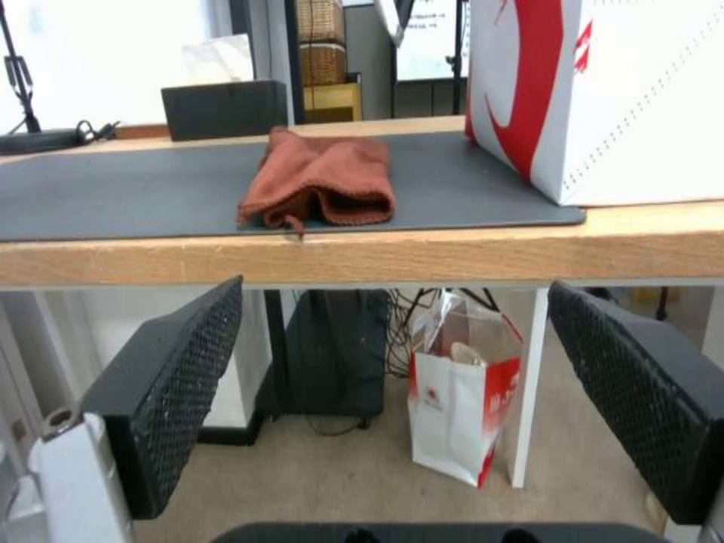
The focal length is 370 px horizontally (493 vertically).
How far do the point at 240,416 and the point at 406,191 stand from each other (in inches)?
39.94

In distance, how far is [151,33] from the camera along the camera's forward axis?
853 millimetres

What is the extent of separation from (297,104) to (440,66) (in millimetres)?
1175

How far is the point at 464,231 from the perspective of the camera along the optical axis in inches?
9.11

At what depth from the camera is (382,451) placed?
42.72 inches

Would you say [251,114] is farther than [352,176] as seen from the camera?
Yes

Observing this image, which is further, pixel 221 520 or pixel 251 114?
pixel 221 520

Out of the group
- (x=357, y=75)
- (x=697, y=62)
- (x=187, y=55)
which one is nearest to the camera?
(x=697, y=62)

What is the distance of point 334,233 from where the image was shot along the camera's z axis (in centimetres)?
24.1

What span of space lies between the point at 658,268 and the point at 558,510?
2.905ft

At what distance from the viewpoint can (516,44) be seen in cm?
30.3

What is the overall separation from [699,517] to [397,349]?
1355 mm

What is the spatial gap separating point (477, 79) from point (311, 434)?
975 millimetres

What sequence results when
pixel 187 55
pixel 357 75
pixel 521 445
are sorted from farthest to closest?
pixel 357 75 > pixel 521 445 > pixel 187 55

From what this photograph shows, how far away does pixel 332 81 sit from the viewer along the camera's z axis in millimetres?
2208

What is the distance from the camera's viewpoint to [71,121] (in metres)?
0.970

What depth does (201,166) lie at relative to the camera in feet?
1.518

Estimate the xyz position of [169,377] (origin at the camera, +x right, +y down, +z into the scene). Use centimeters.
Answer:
(-4.3, 1.7, 8.0)

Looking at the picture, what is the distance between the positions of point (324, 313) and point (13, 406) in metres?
1.006

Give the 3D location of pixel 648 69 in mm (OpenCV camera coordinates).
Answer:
(172, -92, 220)

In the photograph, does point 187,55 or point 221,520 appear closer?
point 187,55

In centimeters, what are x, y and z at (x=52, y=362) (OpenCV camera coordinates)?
(-88.5, 19.0, 103.4)

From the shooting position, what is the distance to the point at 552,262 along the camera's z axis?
0.222 m
